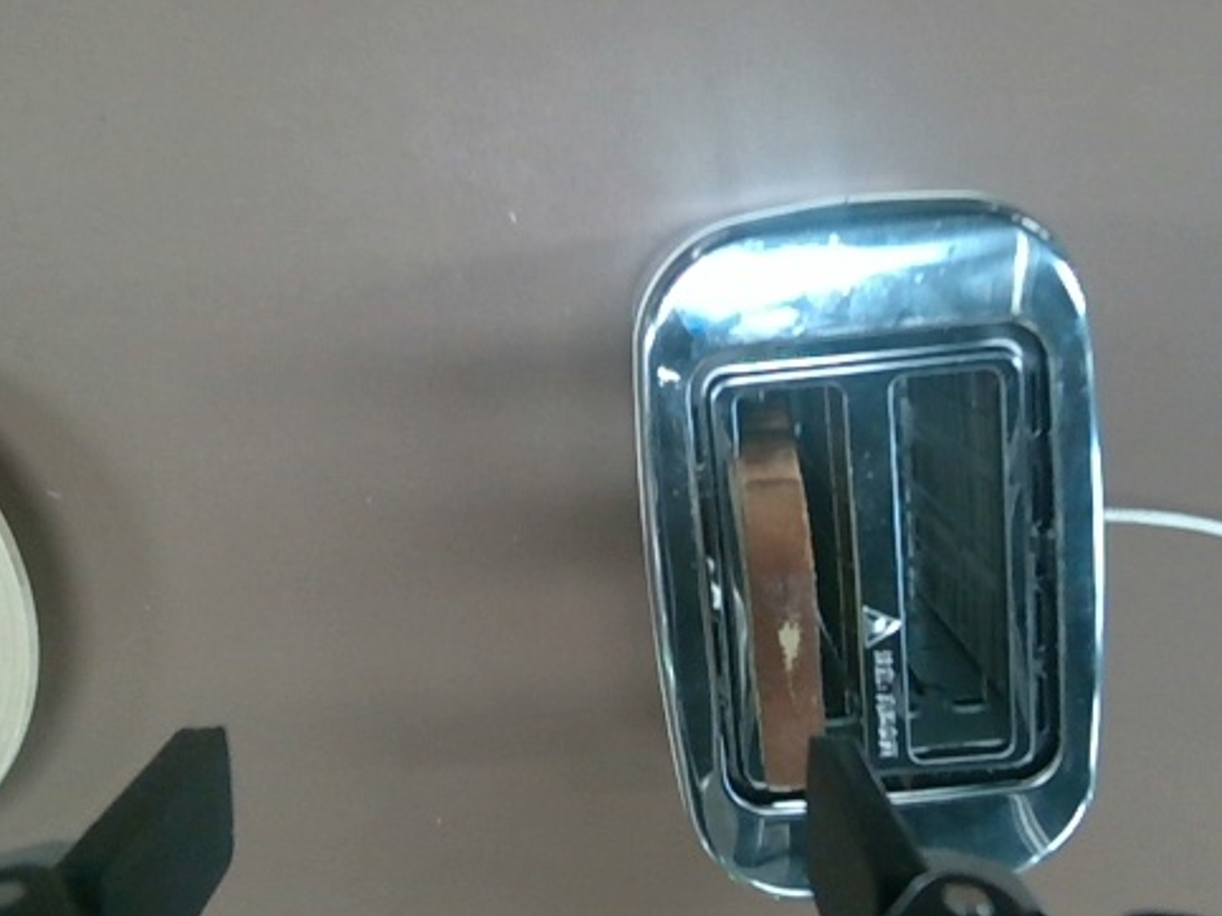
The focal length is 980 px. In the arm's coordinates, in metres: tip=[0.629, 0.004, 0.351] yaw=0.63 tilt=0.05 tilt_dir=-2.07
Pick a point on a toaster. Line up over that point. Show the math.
Toaster: at (866, 284)
Going straight down, the gripper lands at: (597, 421)
Error right in the image ≈ 0.095 m
Error up in the image ≈ 0.074 m
Image right, in the arm's axes = (cos(yaw), sin(yaw)) = (cos(0.63), sin(0.63)) = (0.808, 0.589)
Image up, in the arm's axes = (-sin(yaw), cos(yaw)) = (-0.589, 0.808)
Move = error right × image right + error up × image up = 0.095 × (0.808, 0.589) + 0.074 × (-0.589, 0.808) = (0.033, 0.116) m
Target = tip + move = (0.629, 0.004) + (0.033, 0.116) = (0.662, 0.120) m
Distance to move = √(0.033² + 0.116²) = 0.121 m
Lined up already (within 0.02 m)? 0.121 ≥ 0.02, so no
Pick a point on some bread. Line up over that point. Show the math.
Bread: at (788, 600)
Going straight down, the gripper lands at: (597, 421)
Error right in the image ≈ 0.069 m
Error up in the image ≈ -0.026 m
Image right, in the arm's axes = (cos(yaw), sin(yaw)) = (cos(0.63), sin(0.63)) = (0.808, 0.589)
Image up, in the arm's axes = (-sin(yaw), cos(yaw)) = (-0.589, 0.808)
Move = error right × image right + error up × image up = 0.069 × (0.808, 0.589) + (-0.026) × (-0.589, 0.808) = (0.071, 0.020) m
Target = tip + move = (0.629, 0.004) + (0.071, 0.020) = (0.700, 0.024) m
Distance to move = √(0.071² + 0.020²) = 0.074 m
Lined up already (within 0.02 m)? 0.074 ≥ 0.02, so no
